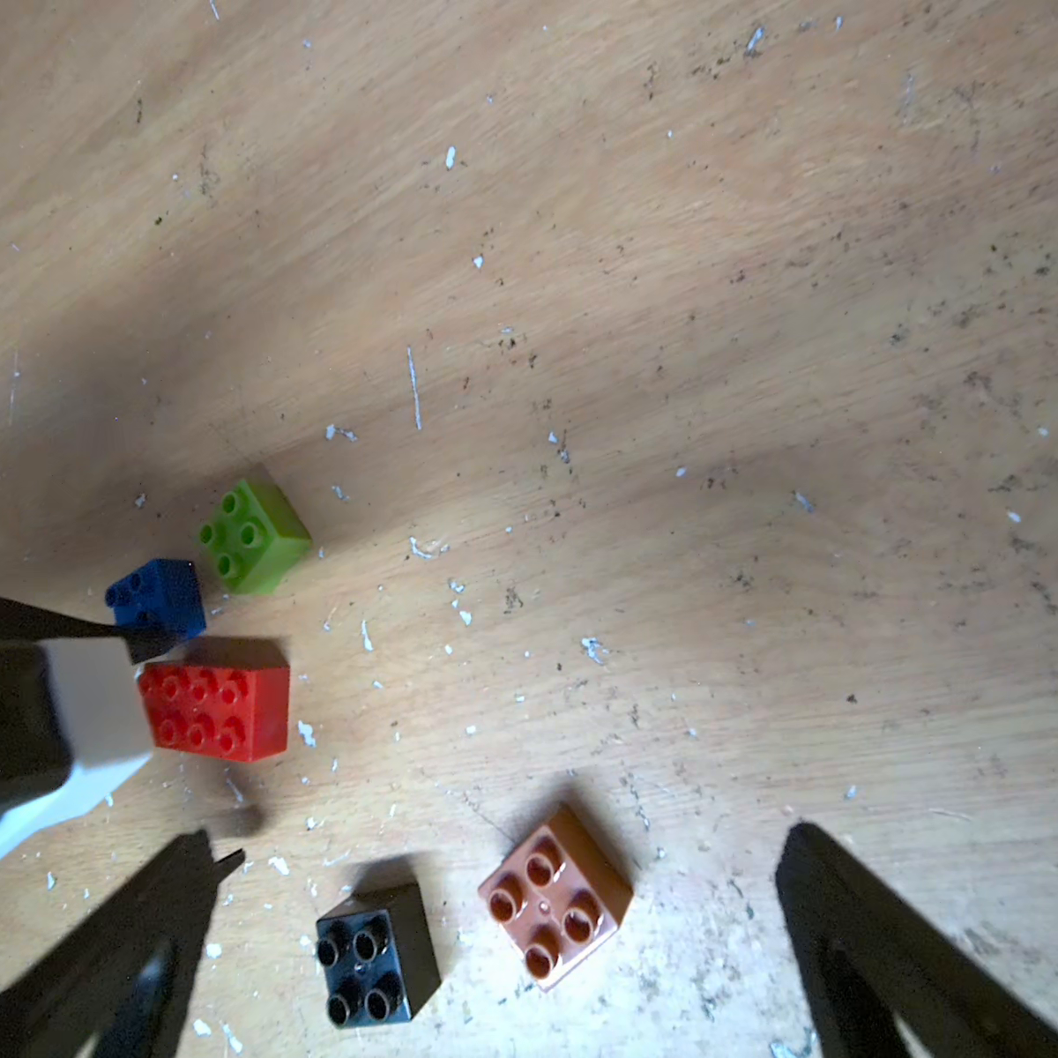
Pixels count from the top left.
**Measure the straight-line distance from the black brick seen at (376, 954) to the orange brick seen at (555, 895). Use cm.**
6.3 cm

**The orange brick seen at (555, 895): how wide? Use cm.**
3.5 cm

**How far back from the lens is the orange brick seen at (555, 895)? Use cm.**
17.0 cm

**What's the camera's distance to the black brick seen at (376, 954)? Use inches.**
7.4 in

